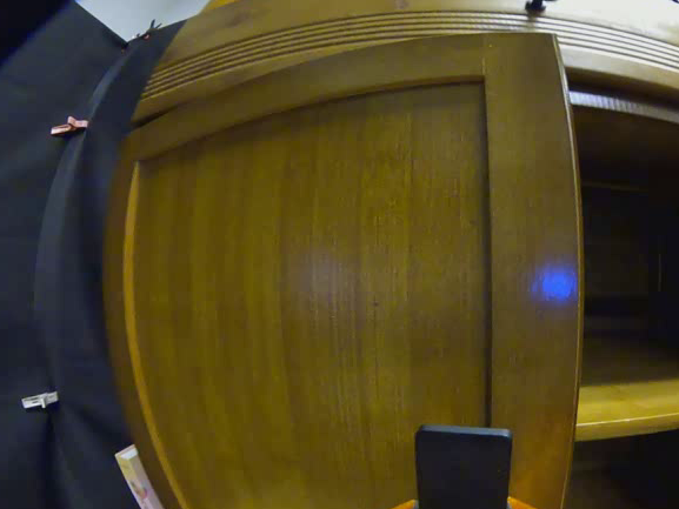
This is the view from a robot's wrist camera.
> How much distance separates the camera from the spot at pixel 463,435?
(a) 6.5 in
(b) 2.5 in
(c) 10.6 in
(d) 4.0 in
(d)
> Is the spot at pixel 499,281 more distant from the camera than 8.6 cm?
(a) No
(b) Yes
(b)
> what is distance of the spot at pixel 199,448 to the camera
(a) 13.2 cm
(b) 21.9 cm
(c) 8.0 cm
(b)
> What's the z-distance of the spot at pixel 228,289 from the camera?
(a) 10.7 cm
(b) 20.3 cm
(b)
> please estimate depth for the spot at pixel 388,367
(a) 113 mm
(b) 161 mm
(b)
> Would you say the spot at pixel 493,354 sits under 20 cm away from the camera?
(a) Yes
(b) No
(a)
